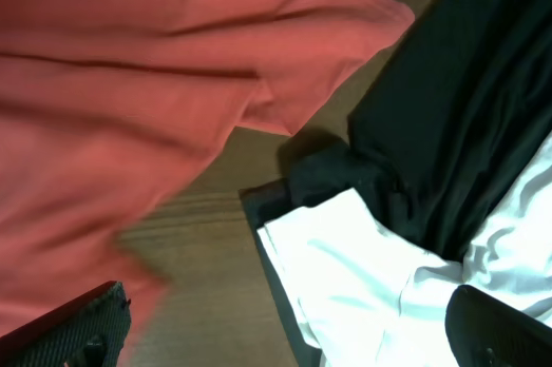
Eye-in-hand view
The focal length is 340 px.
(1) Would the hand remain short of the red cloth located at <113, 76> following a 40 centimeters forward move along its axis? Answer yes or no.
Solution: No
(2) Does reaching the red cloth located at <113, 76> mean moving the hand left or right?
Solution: left
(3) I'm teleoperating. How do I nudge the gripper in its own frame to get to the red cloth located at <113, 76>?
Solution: Left 15.7 centimeters, up 2.6 centimeters and forward 24.1 centimeters
